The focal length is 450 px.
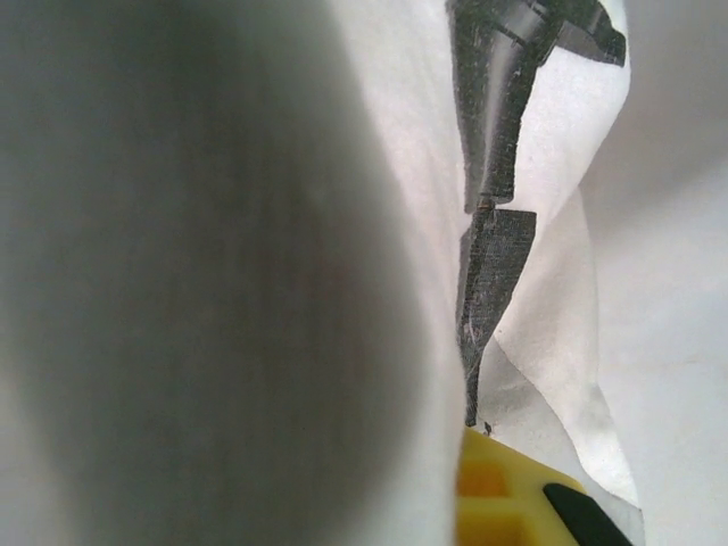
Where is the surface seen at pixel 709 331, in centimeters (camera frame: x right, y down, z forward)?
(15.9, 2.7, 20.4)

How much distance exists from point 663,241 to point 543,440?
5.11 inches

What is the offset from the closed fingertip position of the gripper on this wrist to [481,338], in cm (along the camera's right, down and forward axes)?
(2.6, -1.9, 1.1)

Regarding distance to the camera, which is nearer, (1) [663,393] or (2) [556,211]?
(2) [556,211]

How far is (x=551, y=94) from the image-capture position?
4.11 inches

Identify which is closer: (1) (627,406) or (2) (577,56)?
(2) (577,56)

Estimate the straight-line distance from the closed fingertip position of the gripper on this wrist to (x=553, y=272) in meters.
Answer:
0.069

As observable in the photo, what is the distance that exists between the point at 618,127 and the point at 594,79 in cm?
8.7

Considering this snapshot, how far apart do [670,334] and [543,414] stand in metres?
0.121

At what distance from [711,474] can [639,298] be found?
9.6 centimetres

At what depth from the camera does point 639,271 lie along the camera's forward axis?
0.627 feet

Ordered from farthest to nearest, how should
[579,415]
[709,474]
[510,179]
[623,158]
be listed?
[709,474] > [623,158] > [579,415] > [510,179]

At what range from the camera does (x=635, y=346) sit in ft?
0.629

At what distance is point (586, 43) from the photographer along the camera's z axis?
0.107m

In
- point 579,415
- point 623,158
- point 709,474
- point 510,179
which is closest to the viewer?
point 510,179

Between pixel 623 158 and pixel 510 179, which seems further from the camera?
pixel 623 158

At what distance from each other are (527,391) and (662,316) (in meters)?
0.121

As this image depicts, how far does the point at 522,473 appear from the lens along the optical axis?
6.5 centimetres

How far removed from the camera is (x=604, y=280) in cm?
18.6

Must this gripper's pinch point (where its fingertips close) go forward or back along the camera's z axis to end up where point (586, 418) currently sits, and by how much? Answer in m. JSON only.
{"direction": "forward", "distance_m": 0.035}

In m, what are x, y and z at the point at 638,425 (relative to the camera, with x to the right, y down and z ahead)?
(0.120, 0.067, 0.194)

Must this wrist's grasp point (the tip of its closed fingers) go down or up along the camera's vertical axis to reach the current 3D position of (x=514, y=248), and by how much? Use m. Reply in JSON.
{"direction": "up", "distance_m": 0.041}

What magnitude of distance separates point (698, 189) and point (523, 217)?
0.148 metres

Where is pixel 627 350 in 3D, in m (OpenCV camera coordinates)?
(0.113, 0.034, 0.191)

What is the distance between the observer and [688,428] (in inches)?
7.96

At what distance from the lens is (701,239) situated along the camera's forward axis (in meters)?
0.201

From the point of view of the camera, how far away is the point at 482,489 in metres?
0.064
